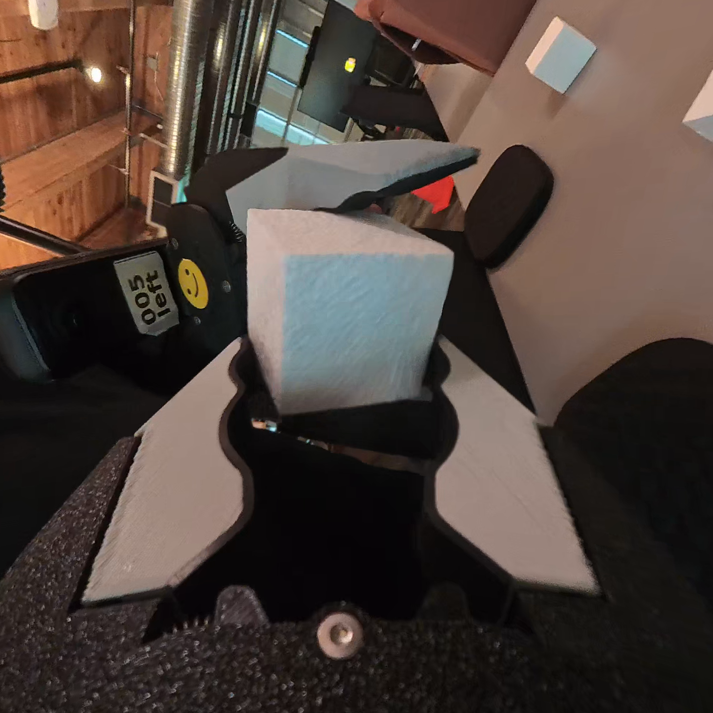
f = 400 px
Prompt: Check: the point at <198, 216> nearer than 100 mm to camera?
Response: no

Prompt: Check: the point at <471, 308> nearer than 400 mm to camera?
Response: no

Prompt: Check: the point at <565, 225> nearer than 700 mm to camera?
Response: yes

